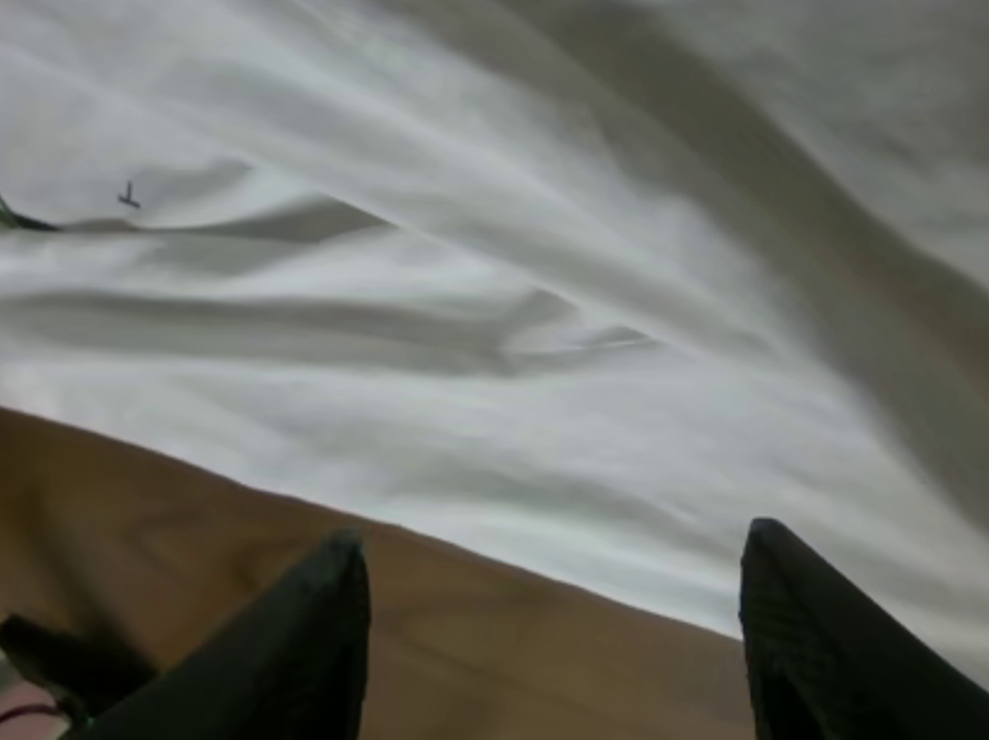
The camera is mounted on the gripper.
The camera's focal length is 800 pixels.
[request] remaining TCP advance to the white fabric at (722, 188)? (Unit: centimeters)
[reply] 8.3 cm
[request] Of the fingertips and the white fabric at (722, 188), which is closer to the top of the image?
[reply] The white fabric at (722, 188)
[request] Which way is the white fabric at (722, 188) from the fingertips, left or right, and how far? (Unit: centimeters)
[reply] Right by 3.4 cm
